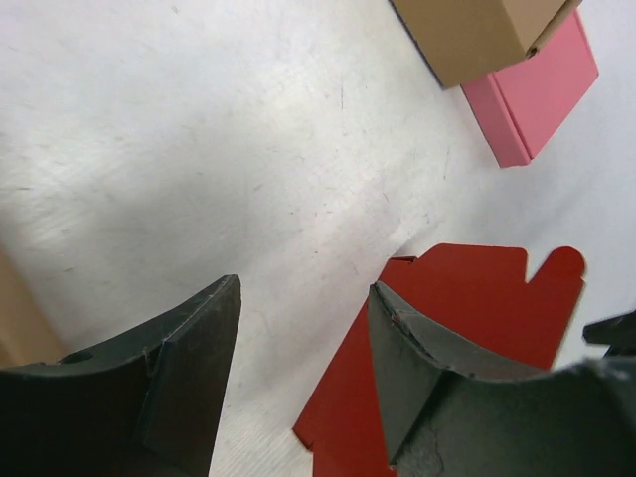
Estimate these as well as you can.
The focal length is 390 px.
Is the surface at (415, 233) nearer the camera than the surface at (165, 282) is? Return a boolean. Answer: False
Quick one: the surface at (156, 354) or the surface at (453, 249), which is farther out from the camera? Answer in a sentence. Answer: Of the two, the surface at (453, 249) and the surface at (156, 354), the farther is the surface at (453, 249).
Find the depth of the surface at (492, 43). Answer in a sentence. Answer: The range from the camera to the surface at (492, 43) is 23.5 centimeters.
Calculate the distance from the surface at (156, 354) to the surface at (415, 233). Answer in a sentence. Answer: Taking depth into account, the surface at (156, 354) and the surface at (415, 233) are 22.8 centimeters apart.
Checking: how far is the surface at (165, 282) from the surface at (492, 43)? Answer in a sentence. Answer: The distance from the surface at (165, 282) to the surface at (492, 43) is 23.5 centimeters.
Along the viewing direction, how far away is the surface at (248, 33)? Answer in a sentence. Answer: Looking through the camera, the surface at (248, 33) is about 21.2 centimeters away.
